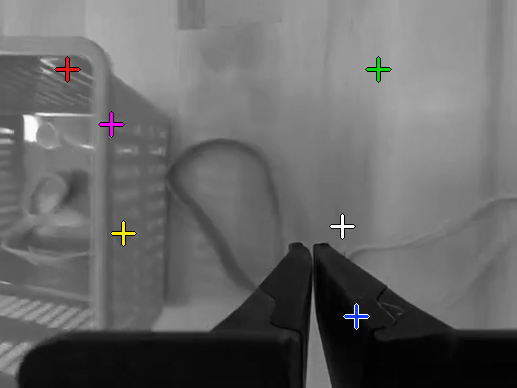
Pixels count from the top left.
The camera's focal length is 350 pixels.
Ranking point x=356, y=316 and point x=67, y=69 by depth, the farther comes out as point x=67, y=69.
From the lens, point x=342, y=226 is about 13.4 centimetres away.
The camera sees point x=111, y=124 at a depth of 9.7 centimetres.
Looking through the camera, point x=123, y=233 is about 11.0 centimetres away.
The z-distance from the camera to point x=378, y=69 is 12.5 centimetres.
